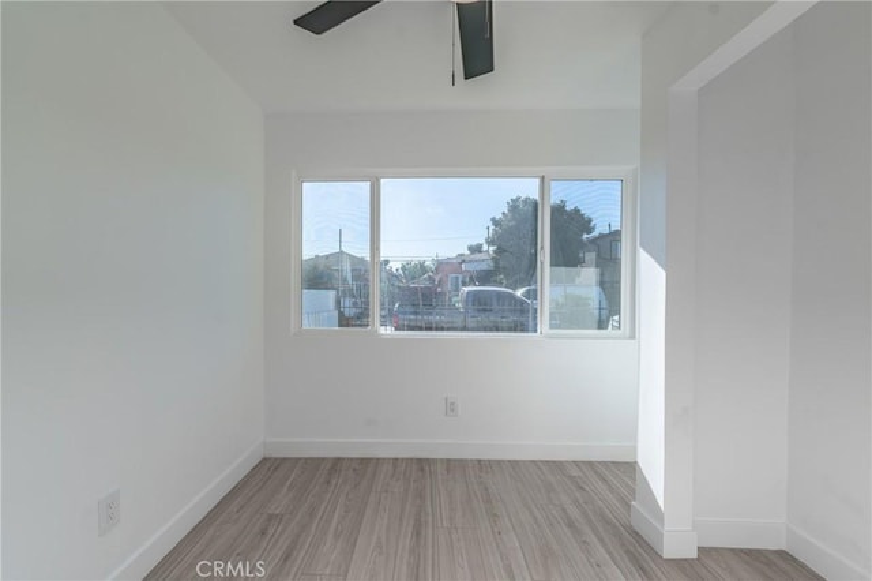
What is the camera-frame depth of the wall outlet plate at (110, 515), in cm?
138.7
